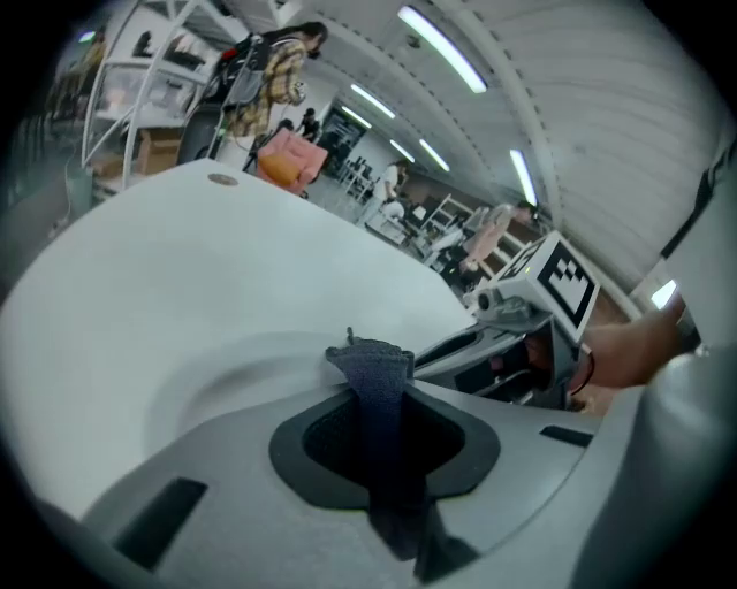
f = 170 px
Weighing the point at (x=486, y=204) against the plate at pixel (x=220, y=374) for camera distance, the nearer is the plate at pixel (x=220, y=374).
The camera sees the cloth at pixel (x=377, y=381) at a depth of 8 centimeters.
Depth-wise, of the point at (x=427, y=203) and the point at (x=390, y=217), the nearer is the point at (x=390, y=217).
Seen from the camera, the point at (x=233, y=258) lies at a depth of 15 centimeters.
Measured from the camera, the point at (x=503, y=301) is 15 centimeters away.
The distance of the plate at pixel (x=220, y=374) from the point at (x=503, y=301) is about 24 centimeters.
The estimated depth of the point at (x=380, y=425) from the camera is 8 centimeters.
